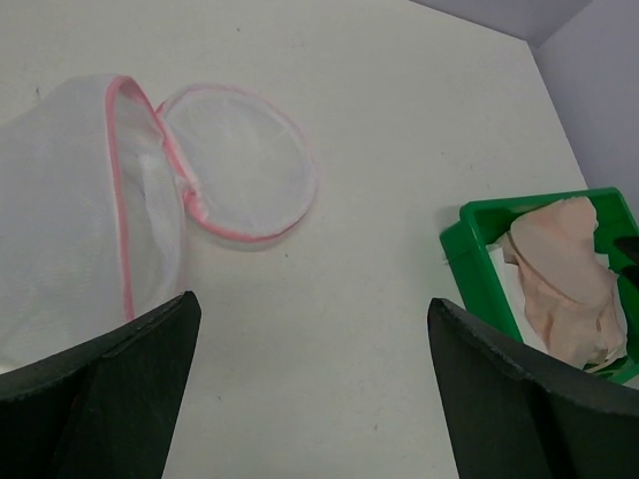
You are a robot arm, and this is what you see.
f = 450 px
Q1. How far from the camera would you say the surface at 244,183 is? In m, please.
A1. 0.435

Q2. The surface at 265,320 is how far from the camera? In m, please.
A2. 0.398

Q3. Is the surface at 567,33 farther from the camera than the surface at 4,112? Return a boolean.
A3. True

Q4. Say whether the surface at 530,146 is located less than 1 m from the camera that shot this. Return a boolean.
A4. True

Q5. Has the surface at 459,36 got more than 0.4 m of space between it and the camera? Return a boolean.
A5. True

